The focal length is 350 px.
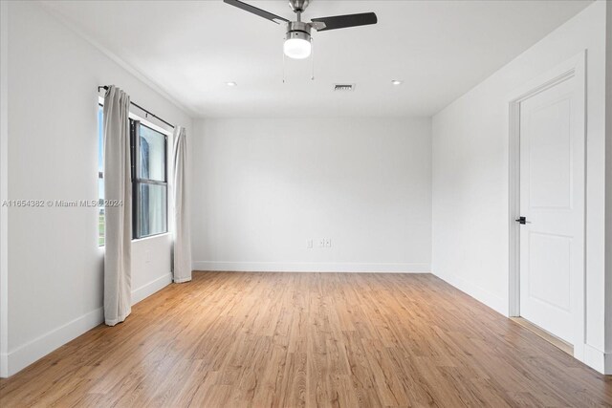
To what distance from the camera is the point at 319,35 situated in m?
3.04

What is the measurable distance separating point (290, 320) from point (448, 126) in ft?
12.1

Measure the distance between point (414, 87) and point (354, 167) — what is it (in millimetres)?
1854

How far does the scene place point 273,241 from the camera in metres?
6.00

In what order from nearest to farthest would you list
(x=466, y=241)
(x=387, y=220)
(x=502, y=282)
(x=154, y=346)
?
(x=154, y=346) → (x=502, y=282) → (x=466, y=241) → (x=387, y=220)

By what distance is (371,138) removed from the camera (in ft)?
19.6

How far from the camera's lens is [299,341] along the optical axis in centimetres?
294

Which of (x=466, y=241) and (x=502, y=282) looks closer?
(x=502, y=282)

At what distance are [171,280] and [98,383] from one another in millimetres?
2948

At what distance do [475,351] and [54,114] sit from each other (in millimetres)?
3791

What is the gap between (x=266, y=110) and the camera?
18.1ft

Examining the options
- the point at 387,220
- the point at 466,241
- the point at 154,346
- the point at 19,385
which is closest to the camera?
the point at 19,385

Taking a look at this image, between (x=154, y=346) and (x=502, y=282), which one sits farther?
(x=502, y=282)

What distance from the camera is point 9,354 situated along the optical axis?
7.53 ft

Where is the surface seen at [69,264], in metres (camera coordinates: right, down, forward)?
(-1.96, 0.50, 2.90)

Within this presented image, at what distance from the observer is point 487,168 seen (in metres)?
4.06

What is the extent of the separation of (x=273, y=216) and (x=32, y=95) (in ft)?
12.8

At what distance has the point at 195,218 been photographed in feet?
19.9

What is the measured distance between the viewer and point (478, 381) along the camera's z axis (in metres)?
2.28

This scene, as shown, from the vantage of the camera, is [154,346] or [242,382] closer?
[242,382]

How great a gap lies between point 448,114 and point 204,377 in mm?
4756

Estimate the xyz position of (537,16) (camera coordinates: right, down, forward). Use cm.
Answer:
(180, -145, 271)

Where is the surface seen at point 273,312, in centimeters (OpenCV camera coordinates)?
(-34, 116, 373)
